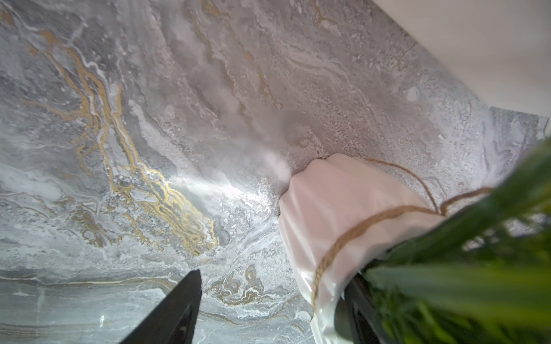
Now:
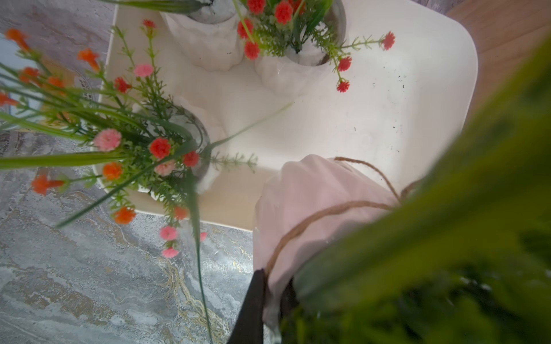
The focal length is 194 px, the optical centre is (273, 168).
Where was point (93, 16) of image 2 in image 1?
out of view
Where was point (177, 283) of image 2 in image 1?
[106, 121]
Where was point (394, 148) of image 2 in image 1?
out of view
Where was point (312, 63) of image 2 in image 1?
out of view
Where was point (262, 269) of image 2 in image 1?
moved
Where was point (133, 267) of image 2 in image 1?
out of view
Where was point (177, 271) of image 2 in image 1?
[103, 91]
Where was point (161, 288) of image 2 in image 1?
[63, 123]
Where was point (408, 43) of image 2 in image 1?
out of view
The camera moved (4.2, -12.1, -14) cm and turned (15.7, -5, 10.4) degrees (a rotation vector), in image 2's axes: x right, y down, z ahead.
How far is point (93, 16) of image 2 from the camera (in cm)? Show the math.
Match in image 1: out of view, so can't triangulate
Depth by eye ~ 21.5 cm
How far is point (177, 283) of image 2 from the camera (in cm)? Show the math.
Match in image 1: (106, 121)
Lens distortion: small, but non-square pixels can throw off triangulation
Depth by eye ~ 25.9 cm
